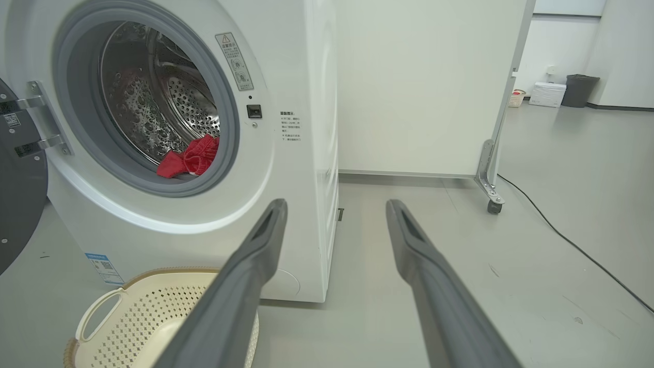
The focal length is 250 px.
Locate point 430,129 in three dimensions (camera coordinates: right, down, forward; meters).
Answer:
(0.412, -0.216, 1.020)

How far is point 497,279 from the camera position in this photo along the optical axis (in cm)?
67.2

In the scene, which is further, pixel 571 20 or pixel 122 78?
pixel 571 20

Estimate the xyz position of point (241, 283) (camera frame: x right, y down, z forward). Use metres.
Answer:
(-0.024, 0.028, 0.069)

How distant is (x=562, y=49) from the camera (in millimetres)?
3116

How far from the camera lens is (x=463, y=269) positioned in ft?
2.322

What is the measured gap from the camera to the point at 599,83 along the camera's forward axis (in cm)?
299.2

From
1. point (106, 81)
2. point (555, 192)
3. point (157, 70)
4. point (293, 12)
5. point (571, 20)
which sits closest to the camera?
point (293, 12)

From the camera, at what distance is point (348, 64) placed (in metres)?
0.964

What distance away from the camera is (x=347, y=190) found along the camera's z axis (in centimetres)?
116.4

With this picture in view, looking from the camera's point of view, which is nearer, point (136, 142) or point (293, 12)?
point (293, 12)

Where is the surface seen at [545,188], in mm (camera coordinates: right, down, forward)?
(988, 20, 1114)

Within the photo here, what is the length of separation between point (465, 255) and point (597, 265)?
38.4cm

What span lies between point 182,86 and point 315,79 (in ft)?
1.964

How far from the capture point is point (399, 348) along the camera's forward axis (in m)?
0.509

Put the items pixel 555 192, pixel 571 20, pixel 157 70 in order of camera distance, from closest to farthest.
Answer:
pixel 157 70, pixel 555 192, pixel 571 20

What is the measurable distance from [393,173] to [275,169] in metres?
0.784

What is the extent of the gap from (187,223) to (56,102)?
309mm

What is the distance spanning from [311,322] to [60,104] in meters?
0.656

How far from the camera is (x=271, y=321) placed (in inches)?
22.64

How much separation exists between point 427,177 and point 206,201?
1060mm

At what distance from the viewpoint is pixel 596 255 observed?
73.7 cm

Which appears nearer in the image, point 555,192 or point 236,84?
point 236,84
